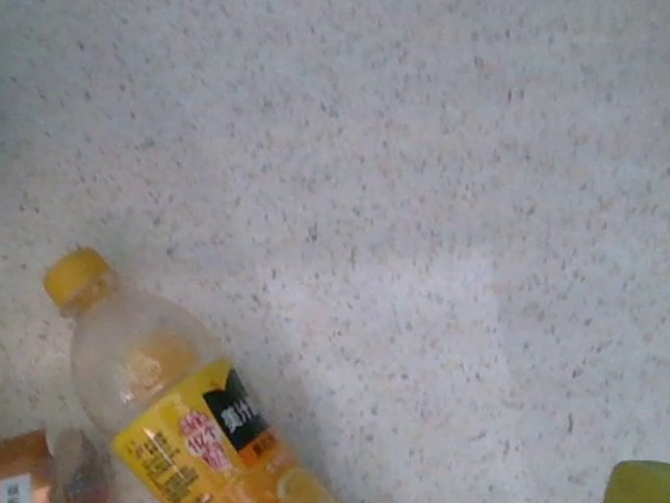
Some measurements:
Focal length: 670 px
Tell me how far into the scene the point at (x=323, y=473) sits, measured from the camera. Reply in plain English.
I'd say 0.318 m.

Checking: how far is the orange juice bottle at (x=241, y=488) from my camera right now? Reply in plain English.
Approximately 0.258 m.

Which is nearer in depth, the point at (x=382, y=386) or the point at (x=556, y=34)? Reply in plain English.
The point at (x=382, y=386) is nearer the lens.

